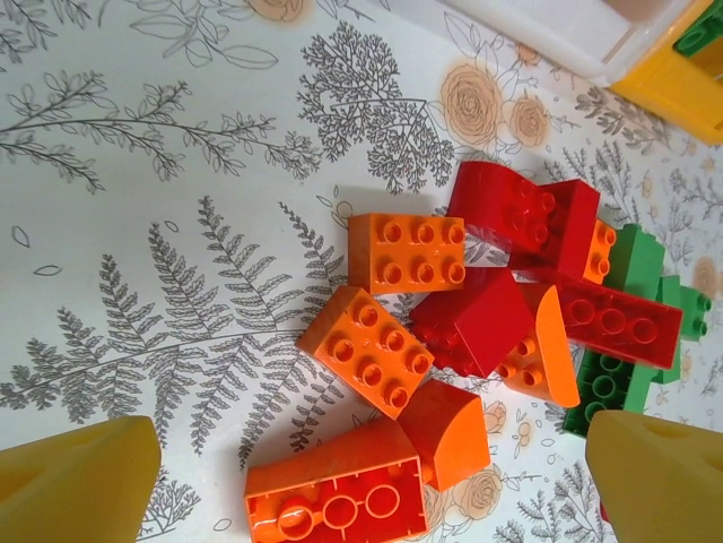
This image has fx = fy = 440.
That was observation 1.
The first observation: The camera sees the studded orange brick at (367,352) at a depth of 0.171 metres.
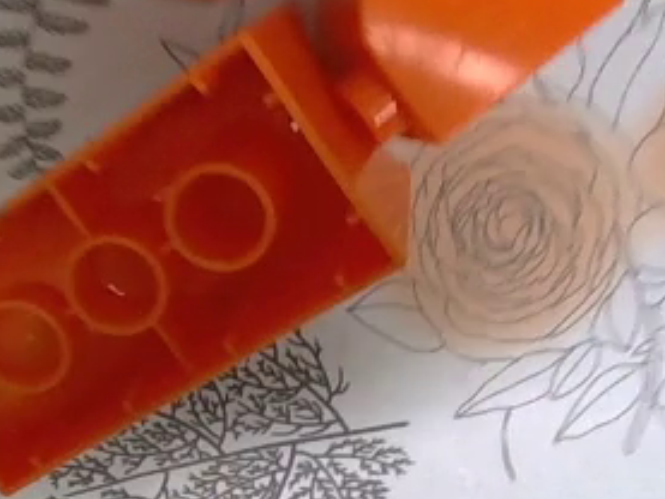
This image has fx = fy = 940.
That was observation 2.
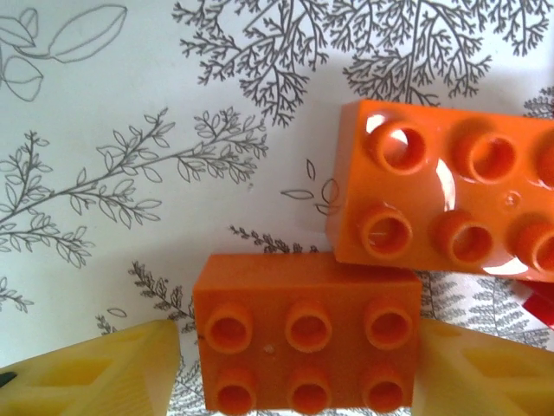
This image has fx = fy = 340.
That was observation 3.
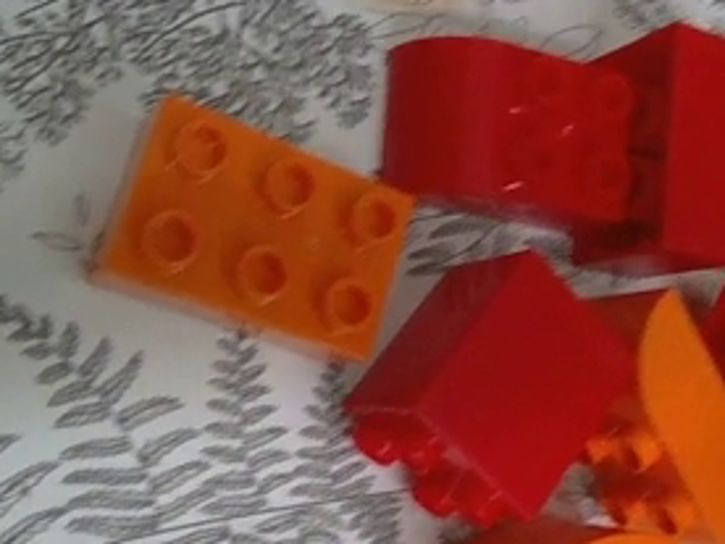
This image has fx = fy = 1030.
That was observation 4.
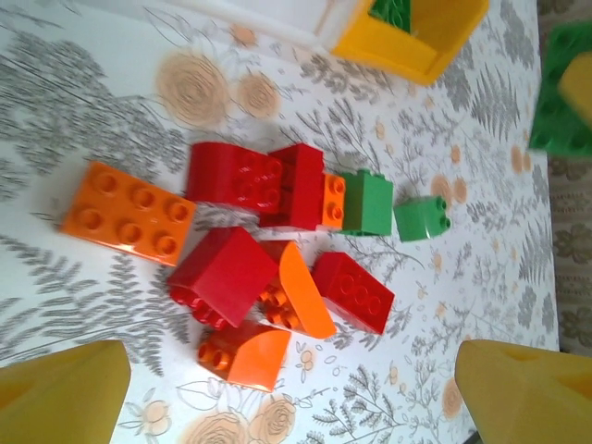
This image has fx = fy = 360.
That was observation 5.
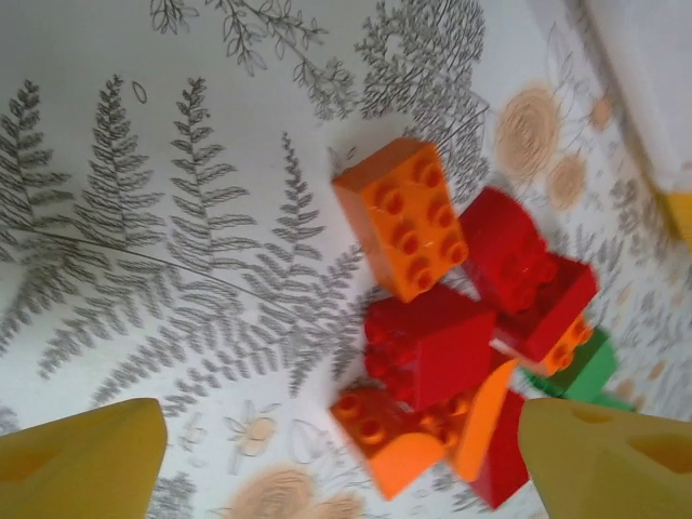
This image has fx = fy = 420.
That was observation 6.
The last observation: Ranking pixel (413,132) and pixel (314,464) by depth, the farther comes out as pixel (314,464).
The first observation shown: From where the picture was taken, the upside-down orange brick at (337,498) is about 0.165 metres away.
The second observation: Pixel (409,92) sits 0.109 metres from the camera.
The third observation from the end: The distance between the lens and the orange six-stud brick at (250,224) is 0.175 metres.
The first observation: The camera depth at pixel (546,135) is 0.247 metres.
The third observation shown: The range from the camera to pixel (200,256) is 0.088 metres.
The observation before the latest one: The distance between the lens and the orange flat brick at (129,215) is 0.153 metres.
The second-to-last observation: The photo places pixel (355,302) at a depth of 0.236 metres.
